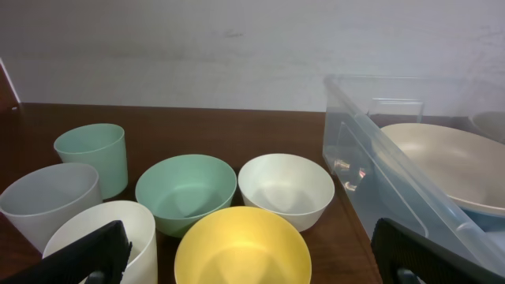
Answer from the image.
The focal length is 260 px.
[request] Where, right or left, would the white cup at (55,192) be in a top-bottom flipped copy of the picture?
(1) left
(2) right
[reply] (1)
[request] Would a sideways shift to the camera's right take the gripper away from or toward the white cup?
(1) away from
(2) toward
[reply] (1)
